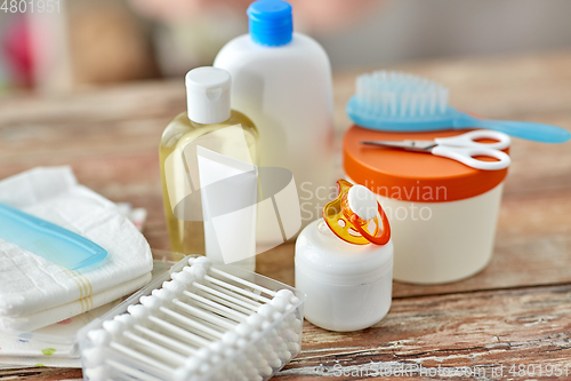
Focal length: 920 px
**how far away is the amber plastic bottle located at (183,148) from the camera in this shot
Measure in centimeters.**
58.1

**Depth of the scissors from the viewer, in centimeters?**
60.3

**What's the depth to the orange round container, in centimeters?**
57.5

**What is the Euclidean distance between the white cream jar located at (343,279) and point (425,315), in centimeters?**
7.3

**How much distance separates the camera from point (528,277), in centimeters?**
61.4

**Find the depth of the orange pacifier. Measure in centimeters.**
53.7

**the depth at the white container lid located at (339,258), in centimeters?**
53.6

